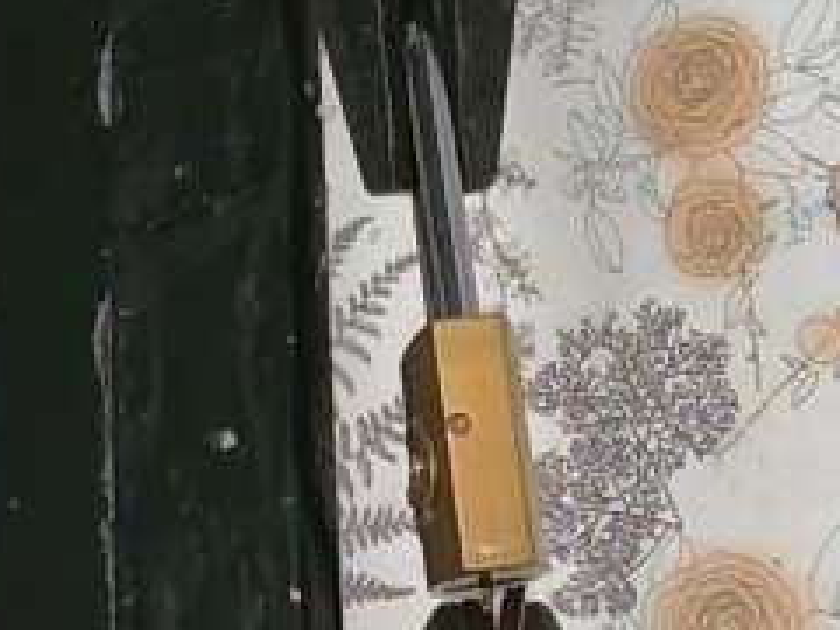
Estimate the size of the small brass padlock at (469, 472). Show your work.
Real size: about 2.7 cm
Endpoints: (449, 320), (486, 591)
Apparent size = sqrt((486 - 449)^2 + (591 - 320)^2) = 274 px
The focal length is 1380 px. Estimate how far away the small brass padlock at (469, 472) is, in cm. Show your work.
Distance from the camera = focal length * real size / apparent size = 1380 * 2.7 / 274 = 13.6 cm
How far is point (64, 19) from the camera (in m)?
0.457
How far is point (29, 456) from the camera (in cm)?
43.2
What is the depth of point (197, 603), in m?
0.406
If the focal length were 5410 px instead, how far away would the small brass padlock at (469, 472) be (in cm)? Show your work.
Distance from the camera = focal length * real size / apparent size = 5410 * 2.7 / 274 = 53.3 cm
